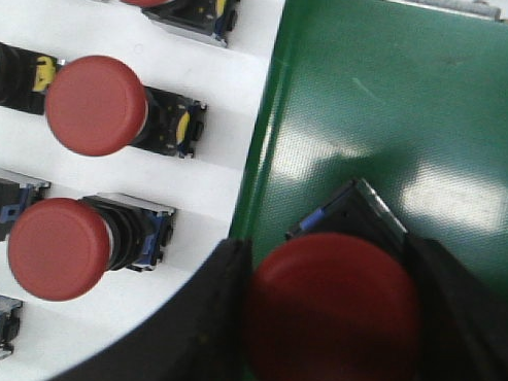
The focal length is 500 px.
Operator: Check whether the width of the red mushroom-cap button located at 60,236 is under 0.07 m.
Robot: Yep.
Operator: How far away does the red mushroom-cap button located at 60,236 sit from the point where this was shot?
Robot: 0.187 m.
